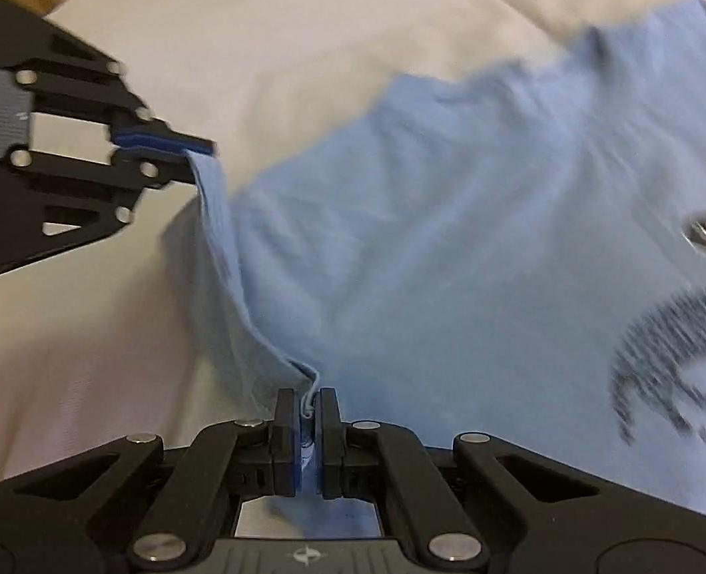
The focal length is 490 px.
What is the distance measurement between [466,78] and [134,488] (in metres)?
0.321

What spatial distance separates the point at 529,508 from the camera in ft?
0.212

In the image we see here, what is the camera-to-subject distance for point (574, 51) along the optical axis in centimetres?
30.9

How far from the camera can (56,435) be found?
0.763 feet

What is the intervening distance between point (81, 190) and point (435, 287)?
6.23 inches

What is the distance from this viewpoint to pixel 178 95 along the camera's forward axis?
1.271 ft

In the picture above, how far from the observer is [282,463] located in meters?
0.095

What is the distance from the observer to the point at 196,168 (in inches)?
8.26

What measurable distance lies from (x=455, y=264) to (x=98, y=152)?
12.43 inches

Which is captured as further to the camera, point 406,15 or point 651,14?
point 406,15

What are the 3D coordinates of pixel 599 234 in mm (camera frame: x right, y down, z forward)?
(119, -25, 219)

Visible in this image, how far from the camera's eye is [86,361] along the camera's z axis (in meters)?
0.256

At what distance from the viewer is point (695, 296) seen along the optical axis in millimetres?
182

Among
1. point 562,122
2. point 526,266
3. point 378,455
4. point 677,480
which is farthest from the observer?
point 562,122

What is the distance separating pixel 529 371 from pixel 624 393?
0.040 meters

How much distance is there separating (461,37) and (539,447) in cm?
31.1

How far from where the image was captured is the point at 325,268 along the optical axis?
250 mm

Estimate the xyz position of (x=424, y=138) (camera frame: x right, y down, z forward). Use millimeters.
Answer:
(44, -89, 289)

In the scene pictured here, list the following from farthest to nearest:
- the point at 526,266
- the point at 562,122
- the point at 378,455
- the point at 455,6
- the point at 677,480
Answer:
the point at 455,6 → the point at 562,122 → the point at 526,266 → the point at 677,480 → the point at 378,455

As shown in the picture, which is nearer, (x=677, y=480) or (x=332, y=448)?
(x=332, y=448)

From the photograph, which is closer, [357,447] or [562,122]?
[357,447]

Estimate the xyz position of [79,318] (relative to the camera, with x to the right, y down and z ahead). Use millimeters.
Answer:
(-168, 20, 276)

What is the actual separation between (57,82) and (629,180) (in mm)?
280
